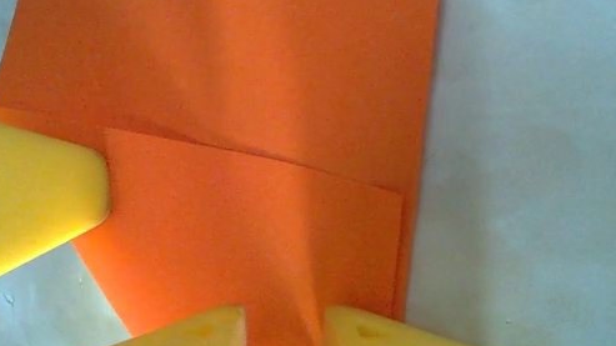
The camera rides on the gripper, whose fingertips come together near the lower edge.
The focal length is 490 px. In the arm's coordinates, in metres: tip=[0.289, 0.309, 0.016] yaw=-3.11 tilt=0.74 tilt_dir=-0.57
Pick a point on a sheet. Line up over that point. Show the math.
Sheet: at (249, 1)
Spot straight below the gripper: (299, 324)
Gap right in the image ≈ -0.011 m
Gap up in the image ≈ 0.063 m
Image right, in the arm's axes = (cos(yaw), sin(yaw)) = (cos(-3.11), sin(-3.11)) = (-1.000, -0.032)
Image up, in the arm's axes = (-sin(yaw), cos(yaw)) = (0.032, -1.000)
Move = gap right · image right + gap up · image up = -0.011 · (-1.000, -0.032) + 0.063 · (0.032, -1.000) = (0.013, -0.063) m
New position = tip + move = (0.289, 0.309) + (0.013, -0.063) = (0.302, 0.246) m
Distance to move = √(0.013² + (-0.063)²) = 0.064 m
Already lined up (within 0.02 m)? 0.064 ≥ 0.02, so no
